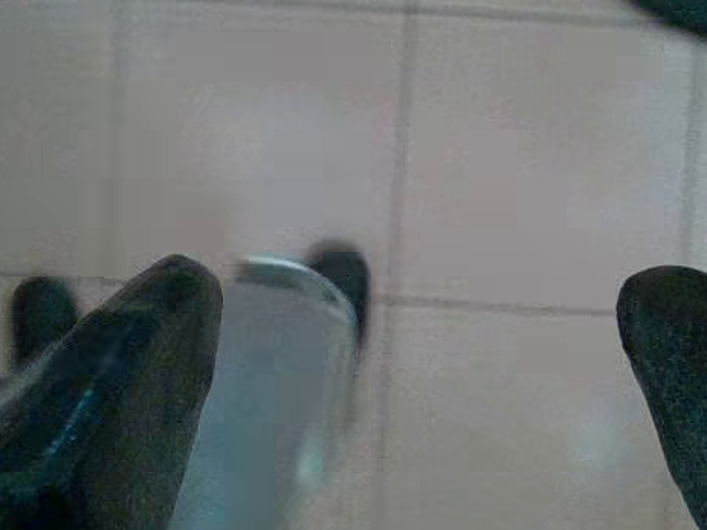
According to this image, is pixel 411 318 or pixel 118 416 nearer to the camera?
pixel 118 416

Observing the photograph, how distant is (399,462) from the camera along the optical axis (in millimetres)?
650

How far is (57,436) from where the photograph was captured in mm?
62

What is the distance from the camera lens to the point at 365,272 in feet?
2.071

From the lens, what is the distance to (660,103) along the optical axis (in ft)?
2.000

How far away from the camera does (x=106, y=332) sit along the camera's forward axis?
0.240 ft

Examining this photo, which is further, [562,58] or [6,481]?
[562,58]

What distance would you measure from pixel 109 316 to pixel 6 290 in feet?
2.170

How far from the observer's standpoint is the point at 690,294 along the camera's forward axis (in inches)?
3.27

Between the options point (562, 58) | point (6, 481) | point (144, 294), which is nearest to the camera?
point (6, 481)

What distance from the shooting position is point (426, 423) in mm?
647

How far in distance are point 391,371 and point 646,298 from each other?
0.561 meters

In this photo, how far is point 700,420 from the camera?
7.9cm

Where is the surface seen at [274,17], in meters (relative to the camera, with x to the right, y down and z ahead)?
(-0.079, -0.246, 0.610)

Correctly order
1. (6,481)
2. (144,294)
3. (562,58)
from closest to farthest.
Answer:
(6,481) < (144,294) < (562,58)

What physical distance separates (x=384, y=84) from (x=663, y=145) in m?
0.291

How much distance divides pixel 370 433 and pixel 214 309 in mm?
573

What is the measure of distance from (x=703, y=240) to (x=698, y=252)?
0.53 inches

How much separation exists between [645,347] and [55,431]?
0.080m

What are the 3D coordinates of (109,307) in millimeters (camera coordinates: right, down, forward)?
(-31, 5, 80)

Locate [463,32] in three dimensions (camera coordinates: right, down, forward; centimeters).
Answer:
(11.0, -23.1, 60.5)

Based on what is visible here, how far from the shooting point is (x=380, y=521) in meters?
0.656

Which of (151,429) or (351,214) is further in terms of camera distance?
(351,214)
